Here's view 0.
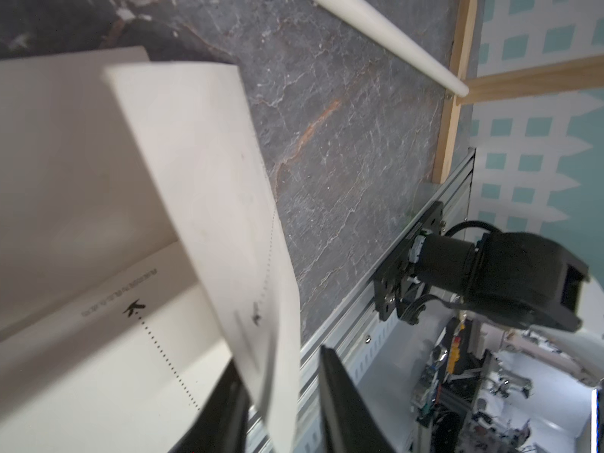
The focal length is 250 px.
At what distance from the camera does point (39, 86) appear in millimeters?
71 mm

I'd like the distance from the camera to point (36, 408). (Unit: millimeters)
86 mm

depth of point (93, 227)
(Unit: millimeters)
88 mm

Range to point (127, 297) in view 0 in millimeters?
101 mm

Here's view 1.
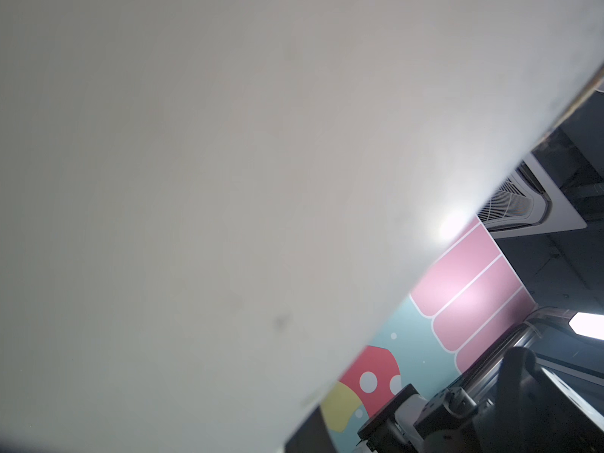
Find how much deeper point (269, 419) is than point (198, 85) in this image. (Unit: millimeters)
30 mm

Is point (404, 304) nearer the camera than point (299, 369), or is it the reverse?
Point (299, 369)

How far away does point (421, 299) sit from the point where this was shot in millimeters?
703 mm

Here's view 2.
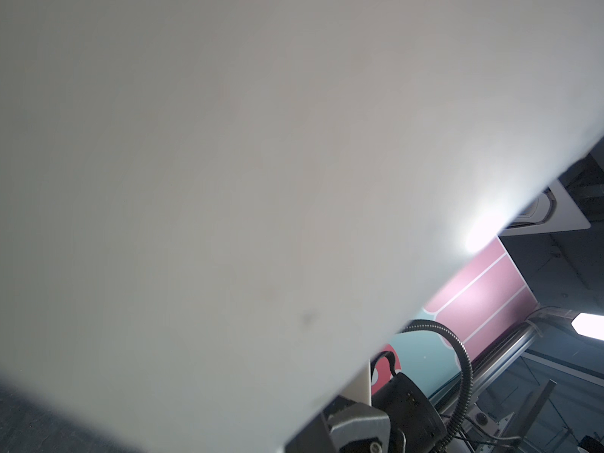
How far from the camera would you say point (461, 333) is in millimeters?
712 mm

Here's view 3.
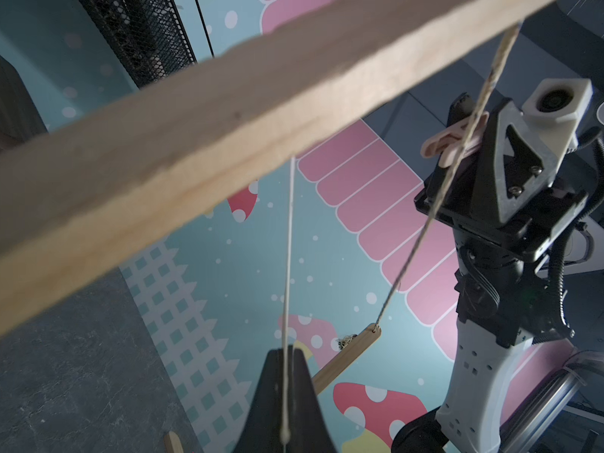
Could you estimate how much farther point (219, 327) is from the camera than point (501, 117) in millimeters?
549 mm

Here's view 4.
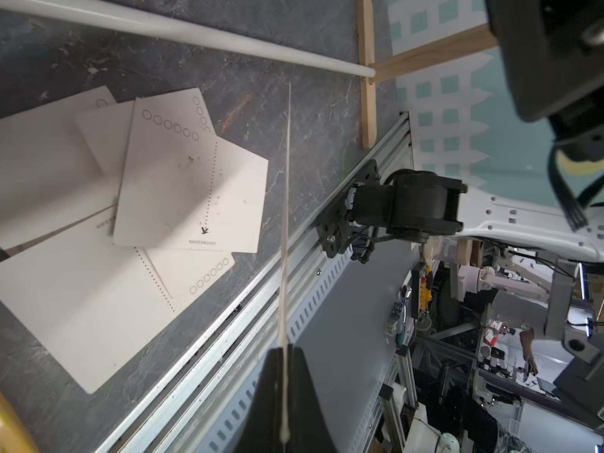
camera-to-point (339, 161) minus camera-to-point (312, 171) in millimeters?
53 mm

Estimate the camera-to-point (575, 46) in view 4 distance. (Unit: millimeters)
86 mm

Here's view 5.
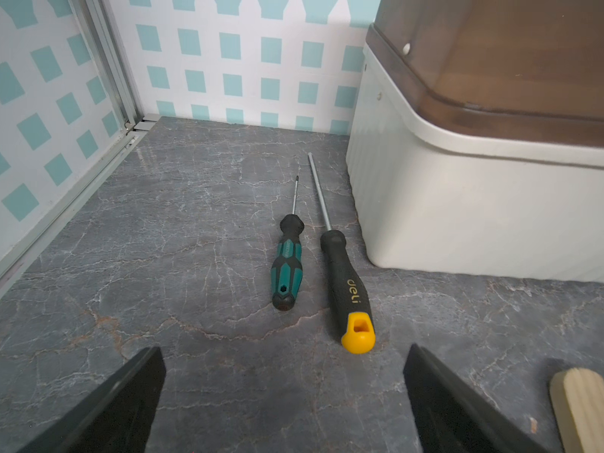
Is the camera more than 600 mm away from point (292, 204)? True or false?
False

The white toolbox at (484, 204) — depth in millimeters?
173 mm

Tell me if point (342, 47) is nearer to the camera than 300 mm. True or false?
False

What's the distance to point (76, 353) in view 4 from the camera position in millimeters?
165 mm

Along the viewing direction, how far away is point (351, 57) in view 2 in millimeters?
37 mm

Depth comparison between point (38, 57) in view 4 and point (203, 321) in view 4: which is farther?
Point (203, 321) in view 4

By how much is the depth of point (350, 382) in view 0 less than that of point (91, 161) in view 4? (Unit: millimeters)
82 mm

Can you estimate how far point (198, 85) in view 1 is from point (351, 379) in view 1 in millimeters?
754 mm

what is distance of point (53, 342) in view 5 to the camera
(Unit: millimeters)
166 mm

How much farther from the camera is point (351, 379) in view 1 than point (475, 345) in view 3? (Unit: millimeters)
338 mm

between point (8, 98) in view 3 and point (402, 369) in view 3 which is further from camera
Point (402, 369) in view 3

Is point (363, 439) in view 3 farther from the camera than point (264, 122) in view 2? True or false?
True

